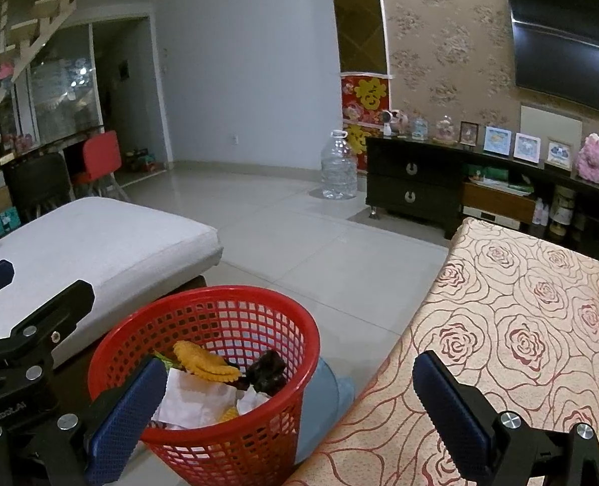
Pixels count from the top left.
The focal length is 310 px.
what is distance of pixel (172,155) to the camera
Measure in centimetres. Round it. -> about 348 centimetres
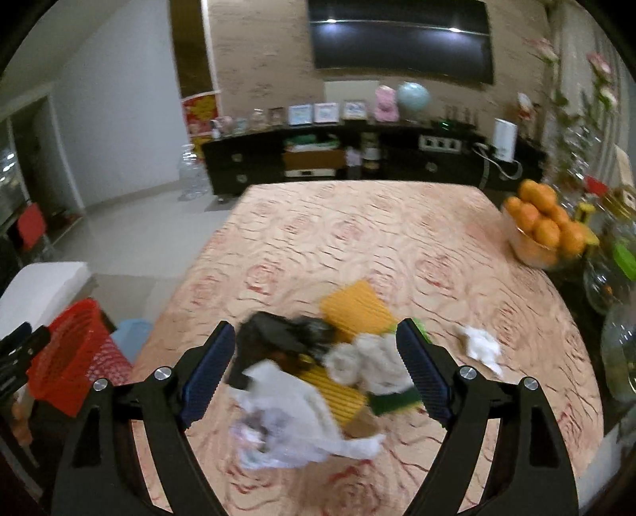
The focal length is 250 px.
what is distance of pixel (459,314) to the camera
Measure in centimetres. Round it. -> about 27 centimetres
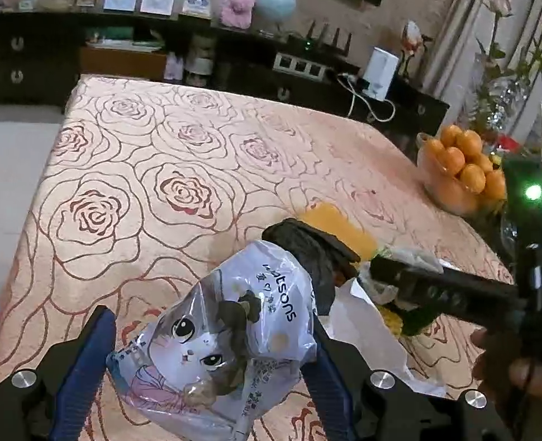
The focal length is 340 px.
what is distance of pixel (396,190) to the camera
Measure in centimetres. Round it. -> about 55 centimetres
